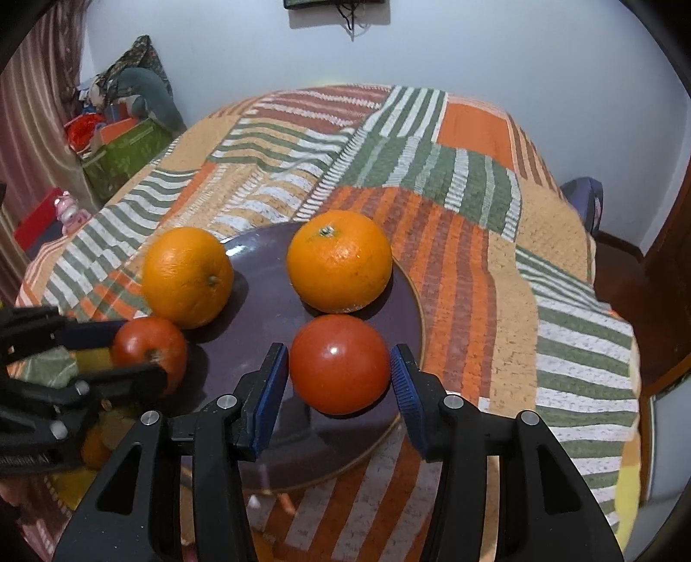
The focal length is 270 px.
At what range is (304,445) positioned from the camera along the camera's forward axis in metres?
0.114

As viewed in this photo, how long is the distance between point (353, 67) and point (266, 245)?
1079 millimetres

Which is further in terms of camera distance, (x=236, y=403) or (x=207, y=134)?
(x=207, y=134)

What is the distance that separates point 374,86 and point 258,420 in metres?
0.538

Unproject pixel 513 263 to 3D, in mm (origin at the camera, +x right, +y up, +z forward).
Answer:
(169, 22, 217)

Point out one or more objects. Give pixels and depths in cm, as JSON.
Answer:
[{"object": "striped patchwork bedspread", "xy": [454, 181], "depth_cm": 24.3}, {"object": "dark purple plate", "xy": [259, 276], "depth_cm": 19.2}]

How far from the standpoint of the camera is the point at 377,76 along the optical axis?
2.760 feet

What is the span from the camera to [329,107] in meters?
0.361

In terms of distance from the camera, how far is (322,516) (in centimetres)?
9.2

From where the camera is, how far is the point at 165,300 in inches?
5.23

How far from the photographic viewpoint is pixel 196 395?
139 millimetres

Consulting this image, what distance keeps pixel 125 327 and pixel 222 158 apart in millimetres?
285

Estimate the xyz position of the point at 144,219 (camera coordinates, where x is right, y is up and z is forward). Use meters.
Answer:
(-0.264, 0.092, 0.288)

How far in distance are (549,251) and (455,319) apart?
18.3 centimetres

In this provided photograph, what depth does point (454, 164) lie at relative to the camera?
0.257 metres

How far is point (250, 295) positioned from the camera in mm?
184

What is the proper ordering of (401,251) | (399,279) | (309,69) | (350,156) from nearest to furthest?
(399,279)
(401,251)
(350,156)
(309,69)

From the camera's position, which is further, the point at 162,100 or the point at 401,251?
the point at 162,100
